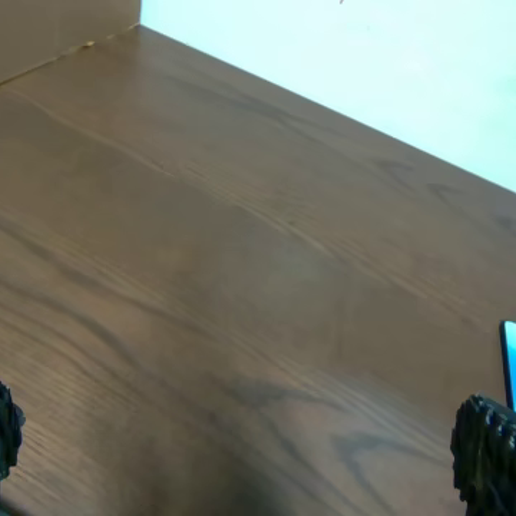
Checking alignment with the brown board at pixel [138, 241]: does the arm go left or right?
Left.
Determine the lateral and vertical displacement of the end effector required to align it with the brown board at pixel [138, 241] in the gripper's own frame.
10.5 cm to the left and 13.3 cm down.
